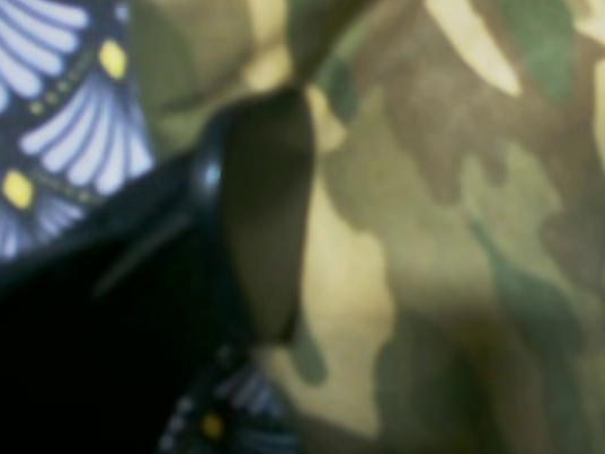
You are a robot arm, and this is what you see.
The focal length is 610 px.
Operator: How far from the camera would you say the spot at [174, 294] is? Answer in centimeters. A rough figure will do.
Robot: 9cm.
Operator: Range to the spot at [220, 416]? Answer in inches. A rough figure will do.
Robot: 6in.
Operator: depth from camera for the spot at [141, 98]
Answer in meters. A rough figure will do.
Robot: 0.11m.
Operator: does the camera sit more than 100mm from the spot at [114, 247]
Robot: No.
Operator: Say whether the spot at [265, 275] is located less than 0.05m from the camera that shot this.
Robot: No.
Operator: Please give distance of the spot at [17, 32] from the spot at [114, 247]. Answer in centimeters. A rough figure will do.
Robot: 5cm.
